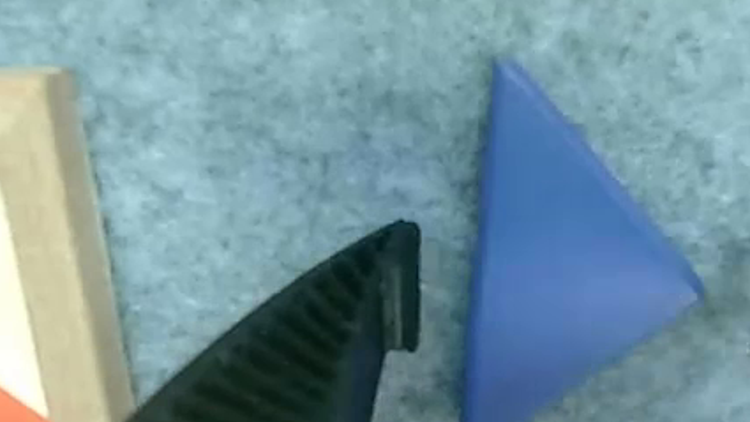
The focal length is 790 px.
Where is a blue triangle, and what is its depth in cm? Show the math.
Location: (581, 279)
Opposite edges: (475, 257), (697, 277)
Apparent size = sqrt((697 - 475)**2 + (277 - 257)**2) = 223 px
True size ~ 3.3 cm
Distance from the camera = focal length * true size / apparent size = 790 * 3.3 / 223 = 11.7 cm
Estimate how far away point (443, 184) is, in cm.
12.3
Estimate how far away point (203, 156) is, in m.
0.123
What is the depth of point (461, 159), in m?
0.122
